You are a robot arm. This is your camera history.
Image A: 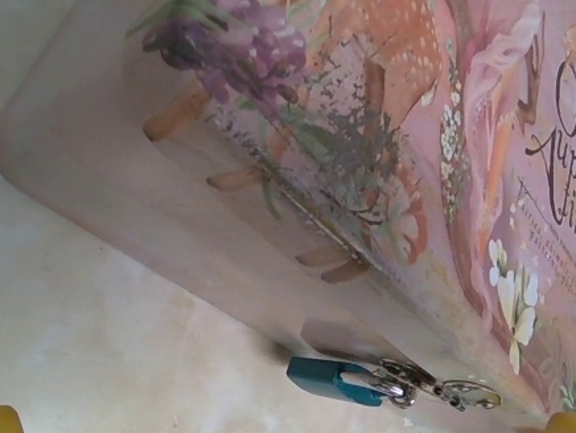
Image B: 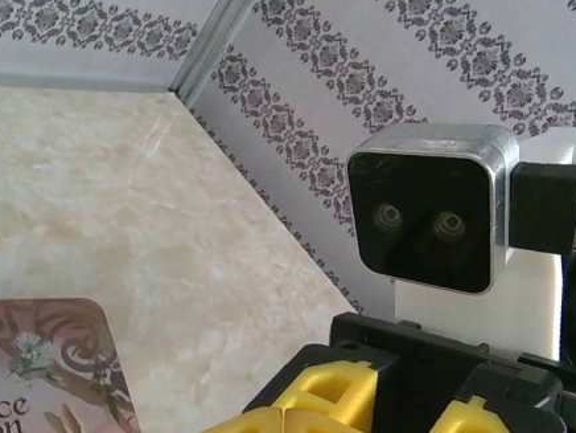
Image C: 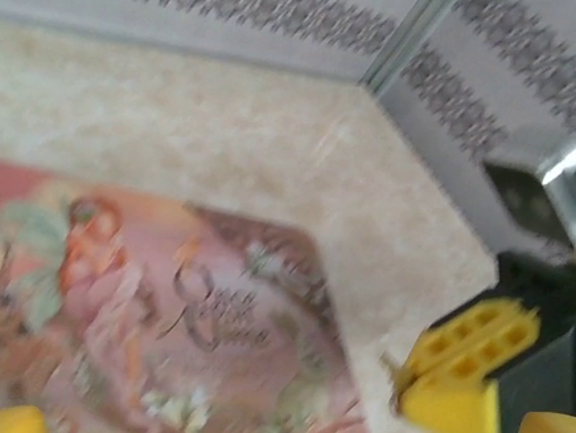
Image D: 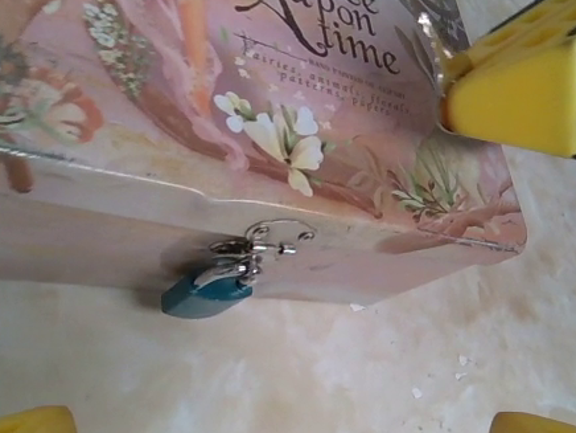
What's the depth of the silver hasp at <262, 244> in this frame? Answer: 15.2 centimetres
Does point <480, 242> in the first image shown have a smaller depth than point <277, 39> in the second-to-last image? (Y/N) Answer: Y
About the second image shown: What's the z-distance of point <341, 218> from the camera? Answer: 80.8 centimetres
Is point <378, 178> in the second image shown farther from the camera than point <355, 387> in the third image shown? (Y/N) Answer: N
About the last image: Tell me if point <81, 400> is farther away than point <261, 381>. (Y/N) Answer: N
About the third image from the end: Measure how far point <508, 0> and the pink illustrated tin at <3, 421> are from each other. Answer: 67.2 centimetres
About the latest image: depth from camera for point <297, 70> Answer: 17.0 centimetres
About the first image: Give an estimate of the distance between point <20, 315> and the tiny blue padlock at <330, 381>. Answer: 9.3 centimetres
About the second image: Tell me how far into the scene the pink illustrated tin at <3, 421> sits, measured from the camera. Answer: 28.6 centimetres
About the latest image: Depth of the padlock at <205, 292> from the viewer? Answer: 16.9 centimetres
